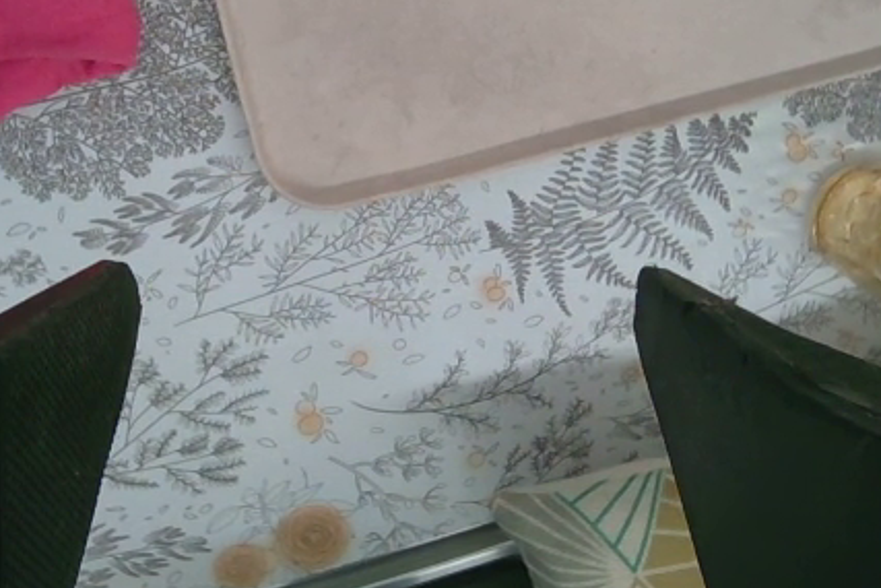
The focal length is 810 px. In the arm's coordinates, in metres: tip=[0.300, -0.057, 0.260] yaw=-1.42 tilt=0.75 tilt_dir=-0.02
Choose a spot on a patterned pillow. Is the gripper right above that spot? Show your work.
Patterned pillow: pixel (601, 537)
Where the gripper would land: (307, 149)
Error right in the image ≈ 0.123 m
Error up in the image ≈ -0.166 m
Image right, in the arm's axes = (cos(yaw), sin(yaw)) = (cos(-1.42), sin(-1.42)) = (0.150, -0.989)
Image up, in the arm's axes = (-sin(yaw), cos(yaw)) = (0.989, 0.150)
Move = error right · image right + error up · image up = 0.123 · (0.150, -0.989) + (-0.166) · (0.989, 0.150) = (-0.146, -0.147) m
Target = tip + move = (0.300, -0.057) + (-0.146, -0.147) = (0.154, -0.204) m
Length of the move = √((-0.146)² + (-0.147)²) = 0.207 m
Lined up (within 0.02 m)? 0.207 ≥ 0.02, so no
